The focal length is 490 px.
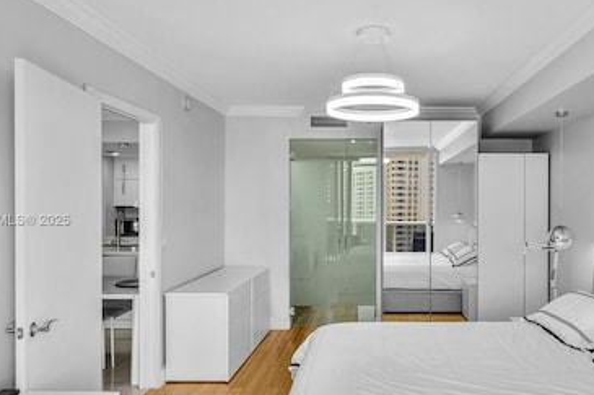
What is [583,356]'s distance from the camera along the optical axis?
255cm

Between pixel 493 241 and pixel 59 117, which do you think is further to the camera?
pixel 493 241

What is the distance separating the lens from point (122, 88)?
12.2 feet

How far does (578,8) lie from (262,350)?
416cm

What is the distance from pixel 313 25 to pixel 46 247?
6.27 ft

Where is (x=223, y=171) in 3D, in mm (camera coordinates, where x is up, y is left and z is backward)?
(292, 806, -6023)

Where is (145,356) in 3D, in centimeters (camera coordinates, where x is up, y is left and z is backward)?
(-132, 121, -428)

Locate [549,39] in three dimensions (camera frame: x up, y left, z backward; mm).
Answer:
(1062, -1693, -3122)

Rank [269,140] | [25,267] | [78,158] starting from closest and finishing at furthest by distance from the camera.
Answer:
[25,267] < [78,158] < [269,140]

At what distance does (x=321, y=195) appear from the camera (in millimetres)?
5986

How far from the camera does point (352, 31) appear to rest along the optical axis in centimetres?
319

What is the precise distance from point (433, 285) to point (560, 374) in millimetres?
2974

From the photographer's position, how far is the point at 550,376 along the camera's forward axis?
2291 mm

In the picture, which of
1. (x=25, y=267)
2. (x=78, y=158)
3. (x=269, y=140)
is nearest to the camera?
(x=25, y=267)

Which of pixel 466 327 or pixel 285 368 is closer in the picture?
pixel 466 327

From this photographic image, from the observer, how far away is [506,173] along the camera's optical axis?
486 cm

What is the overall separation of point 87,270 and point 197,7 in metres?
1.61

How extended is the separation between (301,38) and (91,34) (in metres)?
1.27

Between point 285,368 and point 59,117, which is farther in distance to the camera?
point 285,368

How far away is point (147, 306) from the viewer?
4280 millimetres

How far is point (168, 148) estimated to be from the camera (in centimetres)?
452

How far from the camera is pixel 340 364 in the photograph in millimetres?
2646

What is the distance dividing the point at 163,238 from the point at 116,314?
83 centimetres
